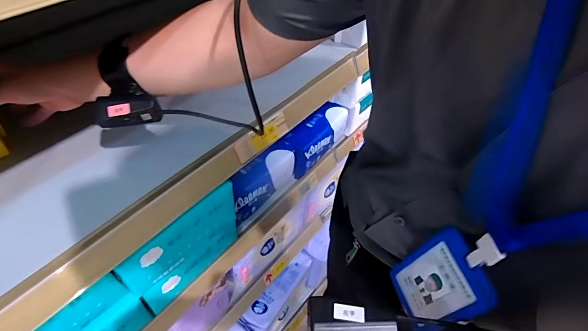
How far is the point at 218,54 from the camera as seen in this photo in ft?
1.21

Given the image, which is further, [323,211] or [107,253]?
[323,211]

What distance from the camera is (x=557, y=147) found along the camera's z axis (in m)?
0.19

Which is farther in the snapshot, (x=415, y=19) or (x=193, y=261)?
(x=193, y=261)

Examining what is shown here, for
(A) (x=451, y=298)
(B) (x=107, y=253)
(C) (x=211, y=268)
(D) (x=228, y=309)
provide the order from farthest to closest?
1. (D) (x=228, y=309)
2. (C) (x=211, y=268)
3. (B) (x=107, y=253)
4. (A) (x=451, y=298)

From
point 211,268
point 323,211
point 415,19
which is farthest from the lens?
point 323,211

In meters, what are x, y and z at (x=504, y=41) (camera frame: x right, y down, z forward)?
(0.115, -0.068, 0.191)

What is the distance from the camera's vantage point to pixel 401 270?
1.176ft

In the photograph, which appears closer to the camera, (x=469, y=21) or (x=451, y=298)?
(x=469, y=21)

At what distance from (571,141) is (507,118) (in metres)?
0.03

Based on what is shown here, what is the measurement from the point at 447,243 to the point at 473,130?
4.75 inches

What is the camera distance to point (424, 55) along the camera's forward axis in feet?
0.77

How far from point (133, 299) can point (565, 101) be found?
56.2cm

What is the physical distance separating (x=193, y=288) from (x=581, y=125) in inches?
24.55

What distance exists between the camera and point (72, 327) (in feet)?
1.48

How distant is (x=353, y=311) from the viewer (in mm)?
276

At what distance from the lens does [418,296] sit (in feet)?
1.11

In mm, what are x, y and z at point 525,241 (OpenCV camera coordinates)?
(156, 52, 238)

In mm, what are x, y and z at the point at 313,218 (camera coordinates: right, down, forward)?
(60, 169, 1089)

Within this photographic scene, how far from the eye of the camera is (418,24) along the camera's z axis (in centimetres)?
22.7

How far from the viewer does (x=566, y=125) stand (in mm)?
181

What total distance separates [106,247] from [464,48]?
0.41 meters

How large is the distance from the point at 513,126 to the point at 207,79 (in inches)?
11.87
